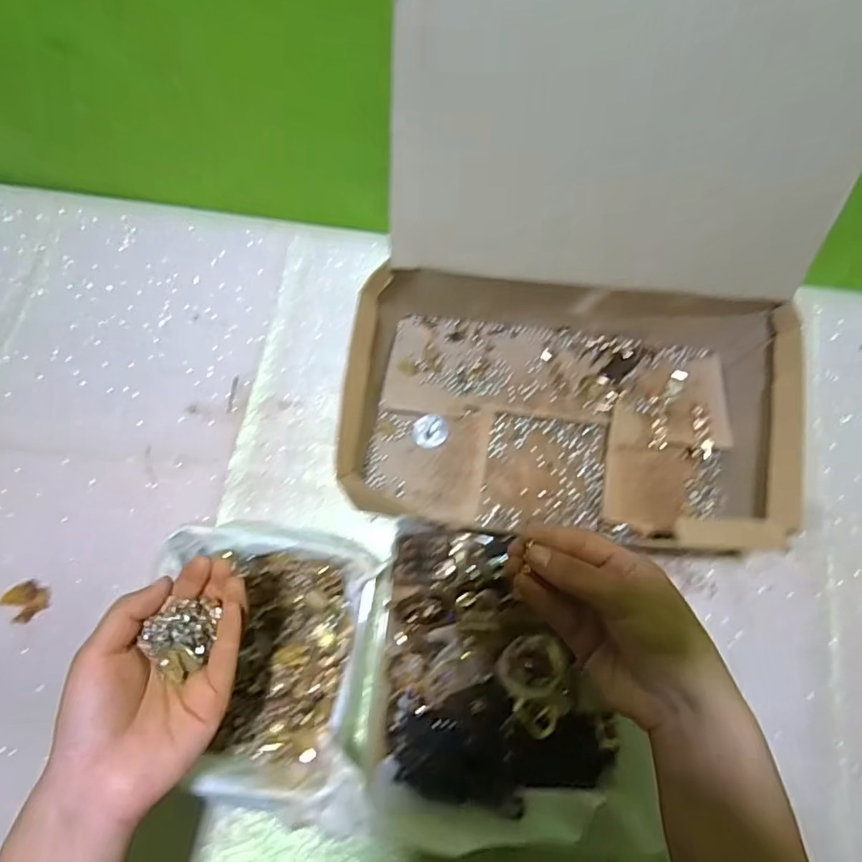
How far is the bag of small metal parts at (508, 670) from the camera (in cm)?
39.5
